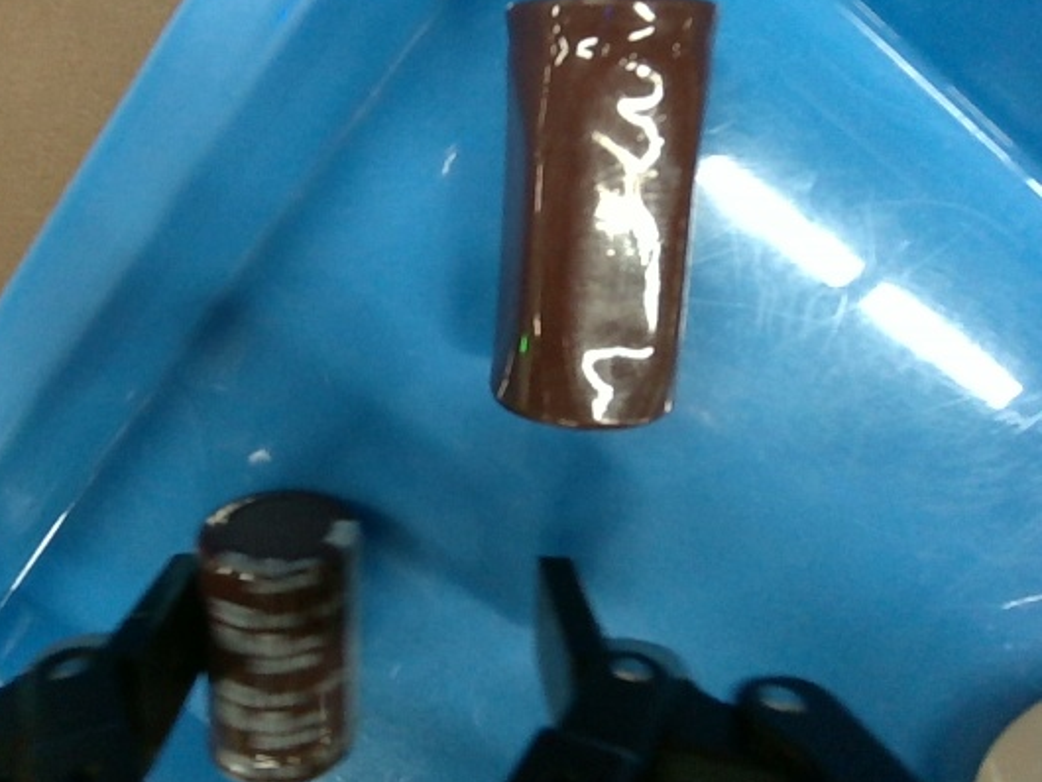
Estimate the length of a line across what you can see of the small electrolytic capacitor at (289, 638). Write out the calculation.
True span ≈ 2.7 cm
Edge pixels: (209, 638), (354, 638)
Span in pixels = 354 - 209 = 145 px
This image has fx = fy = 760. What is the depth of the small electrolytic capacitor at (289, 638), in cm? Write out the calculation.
Depth = focal length · true span / span in pixels = 760 · 2.7 / 145 = 14.2 cm
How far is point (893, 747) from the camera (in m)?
0.159
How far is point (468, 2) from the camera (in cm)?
12.5
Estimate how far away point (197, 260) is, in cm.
12.6
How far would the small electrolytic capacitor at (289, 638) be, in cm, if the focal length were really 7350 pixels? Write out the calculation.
Depth = focal length · true span / span in pixels = 7350 · 2.7 / 145 = 136.9 cm
